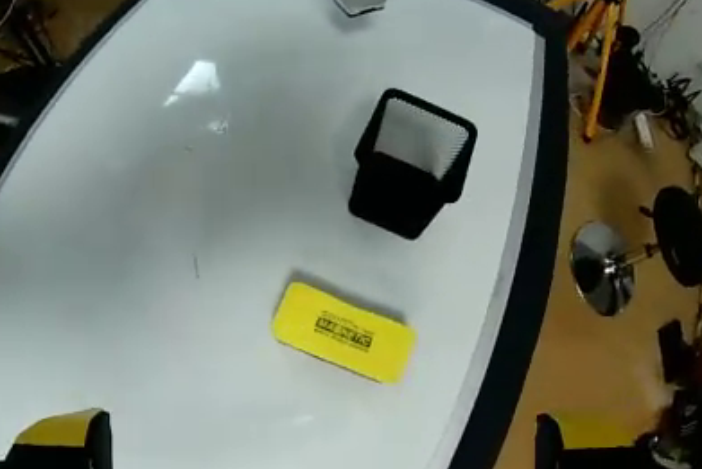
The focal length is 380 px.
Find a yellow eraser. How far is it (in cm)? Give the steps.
Position in the image: (368, 344)
Endpoints: (278, 307), (408, 360)
Span in the image = sqrt((408 - 278)**2 + (360 - 307)**2) = 140 px
Actual span ~ 11.0 cm
Depth = focal length * actual span / span in the image = 380 * 11.0 / 140 = 29.9 cm
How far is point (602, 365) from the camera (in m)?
1.077
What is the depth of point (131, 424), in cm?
28.3
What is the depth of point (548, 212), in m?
0.361
